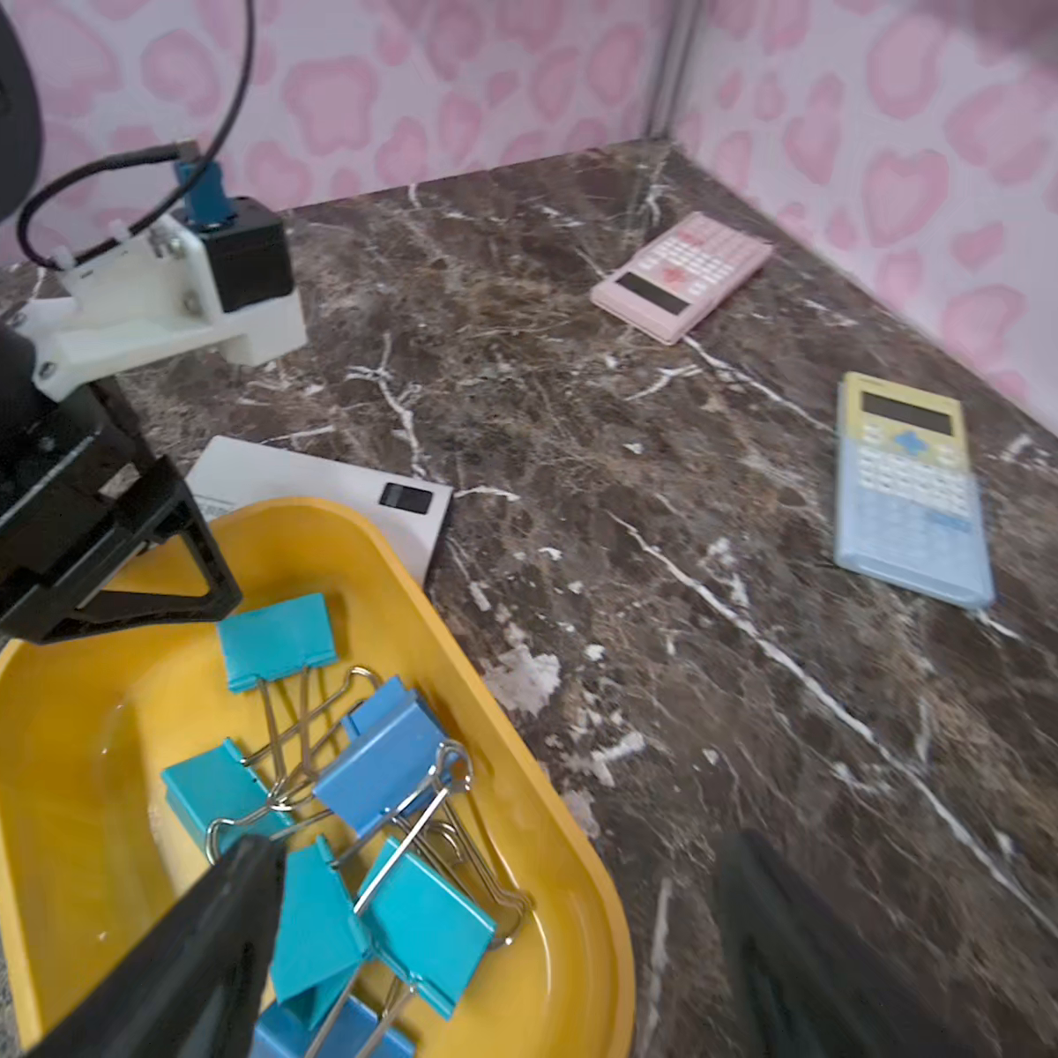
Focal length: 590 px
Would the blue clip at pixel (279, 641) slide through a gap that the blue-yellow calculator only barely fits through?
Yes

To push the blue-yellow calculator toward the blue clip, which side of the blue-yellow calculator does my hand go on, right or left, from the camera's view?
Right

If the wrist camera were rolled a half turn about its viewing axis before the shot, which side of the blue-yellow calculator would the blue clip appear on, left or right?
Right

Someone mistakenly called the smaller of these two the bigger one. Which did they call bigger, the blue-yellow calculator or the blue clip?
The blue clip

